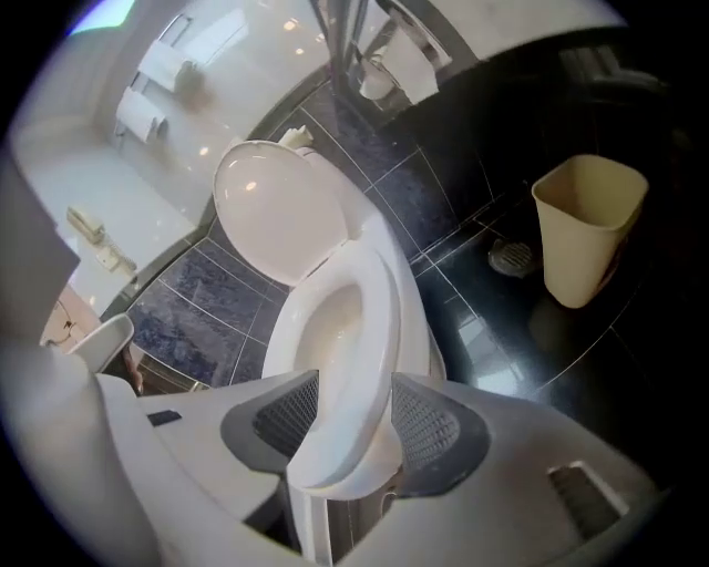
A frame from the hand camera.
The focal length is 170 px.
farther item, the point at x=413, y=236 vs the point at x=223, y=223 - the point at x=413, y=236
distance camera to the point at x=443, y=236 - 74 centimetres
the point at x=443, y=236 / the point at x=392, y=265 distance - 64 centimetres
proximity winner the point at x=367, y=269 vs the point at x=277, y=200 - the point at x=367, y=269
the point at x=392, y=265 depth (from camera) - 27 centimetres
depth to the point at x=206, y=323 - 48 centimetres
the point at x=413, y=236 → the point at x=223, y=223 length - 76 centimetres
